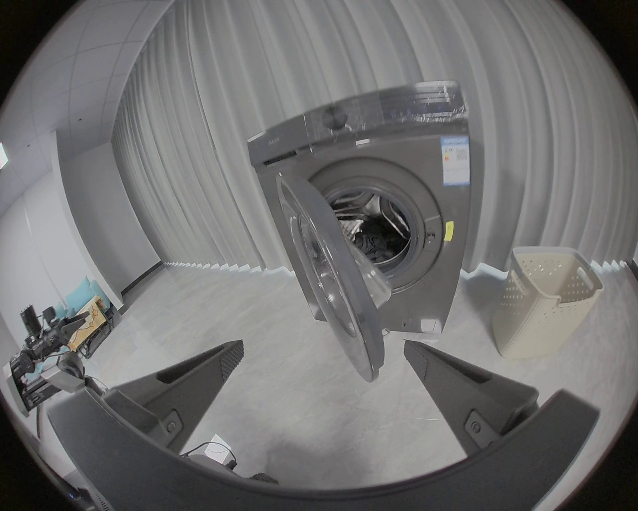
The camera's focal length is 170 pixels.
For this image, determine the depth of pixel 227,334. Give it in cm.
Maybe 92.1 cm.

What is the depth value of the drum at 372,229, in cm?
Depth: 71.3 cm.

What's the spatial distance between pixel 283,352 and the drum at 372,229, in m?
I'd say 0.694 m.

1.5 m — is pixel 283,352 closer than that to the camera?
Yes.

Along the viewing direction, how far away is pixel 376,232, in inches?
Approximately 27.4 in.

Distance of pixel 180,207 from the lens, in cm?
About 151.1 cm from the camera.

